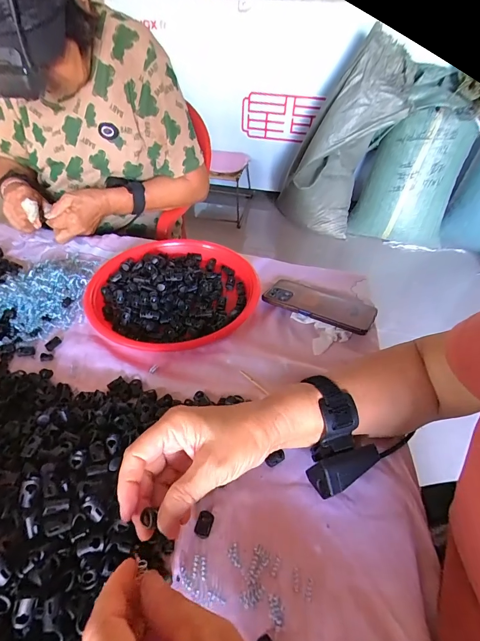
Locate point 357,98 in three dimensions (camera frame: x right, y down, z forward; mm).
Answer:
(468, -887, 1290)

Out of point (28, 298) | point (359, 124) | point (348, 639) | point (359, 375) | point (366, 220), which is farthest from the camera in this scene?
point (366, 220)

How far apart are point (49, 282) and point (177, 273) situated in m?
0.196

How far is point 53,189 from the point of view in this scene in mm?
721

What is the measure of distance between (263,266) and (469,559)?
457mm

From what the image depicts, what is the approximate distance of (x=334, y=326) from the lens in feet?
1.499

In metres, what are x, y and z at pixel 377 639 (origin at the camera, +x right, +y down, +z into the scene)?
(0.104, 0.242, 0.245)

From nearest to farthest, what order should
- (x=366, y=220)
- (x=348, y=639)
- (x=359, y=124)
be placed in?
(x=348, y=639) → (x=359, y=124) → (x=366, y=220)

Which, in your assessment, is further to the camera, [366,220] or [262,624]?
[366,220]

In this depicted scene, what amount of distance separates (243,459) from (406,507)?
7.29 inches

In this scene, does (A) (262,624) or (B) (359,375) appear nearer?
(A) (262,624)

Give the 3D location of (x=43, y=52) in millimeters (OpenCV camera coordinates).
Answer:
(-286, -390, 470)

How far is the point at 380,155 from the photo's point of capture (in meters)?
1.434

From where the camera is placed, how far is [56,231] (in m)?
0.613

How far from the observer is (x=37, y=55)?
467 millimetres

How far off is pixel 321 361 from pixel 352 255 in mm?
1422

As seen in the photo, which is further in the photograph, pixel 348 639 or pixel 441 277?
pixel 441 277

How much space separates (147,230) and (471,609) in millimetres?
789

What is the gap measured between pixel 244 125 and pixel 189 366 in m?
1.819

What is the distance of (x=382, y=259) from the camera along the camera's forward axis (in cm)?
165.0

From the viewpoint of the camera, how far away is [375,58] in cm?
123.2

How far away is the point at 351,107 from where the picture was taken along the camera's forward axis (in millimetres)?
1310

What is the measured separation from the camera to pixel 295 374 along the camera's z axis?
0.406 meters
